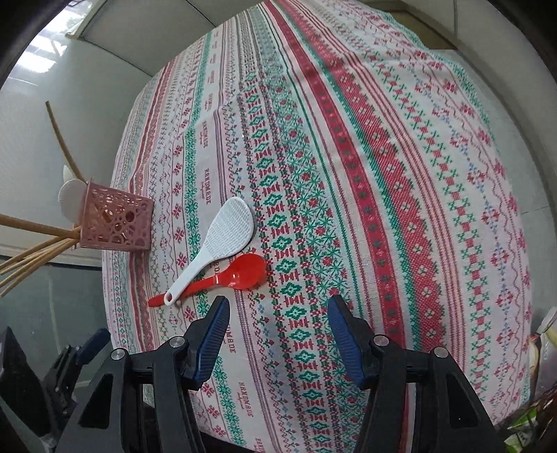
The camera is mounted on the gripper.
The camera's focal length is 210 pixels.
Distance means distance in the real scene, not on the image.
Operator: What is the Euclidean distance between pixel (281, 193) and pixel (393, 152)? Tell me briefly.
Robot: About 95 mm.
Operator: Distance, pixel (111, 327) to pixel (219, 190)? Tell me briefly.
Robot: approx 345 mm
Operator: Quick check: how far is pixel (249, 81) from pixel (120, 150)? Tell me briefly.
Robot: 386 mm or so.
Operator: the depth at pixel (111, 327)? Tell me briefly.
Robot: I'd estimate 290 mm.
Operator: Quick one: pixel (393, 152) or pixel (249, 81), which is farther out from the camera? Tell me briefly.
Robot: Pixel (249, 81), it's more distant.
